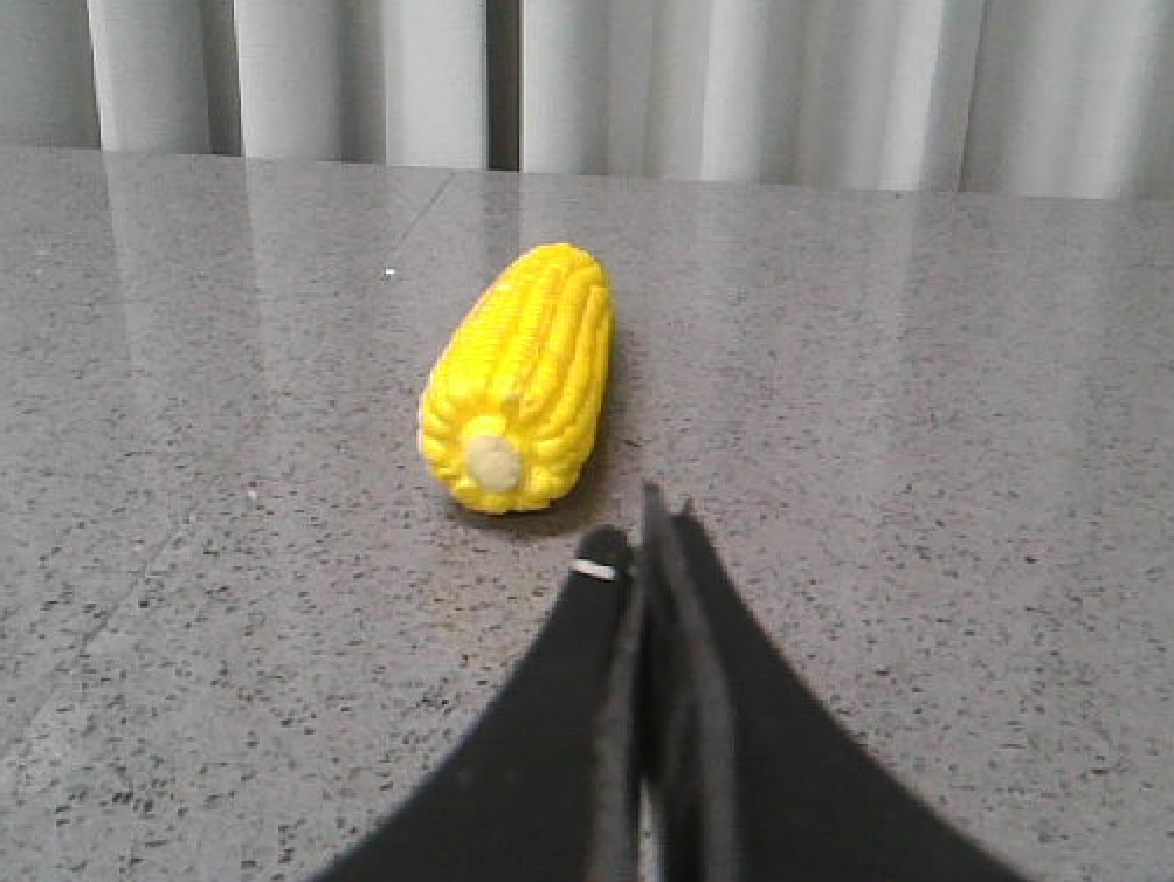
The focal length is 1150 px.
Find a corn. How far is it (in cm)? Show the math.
Location: (515, 384)
Edges: (448, 344), (601, 412)
Size in the image = sqrt((601 - 448)**2 + (412 - 344)**2) = 167 px
Actual size ~ 4.9 cm
Depth = focal length * actual size / size in the image = 1150 * 4.9 / 167 = 33.7 cm
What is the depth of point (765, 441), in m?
0.382
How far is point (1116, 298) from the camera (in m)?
0.534
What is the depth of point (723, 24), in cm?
67.7
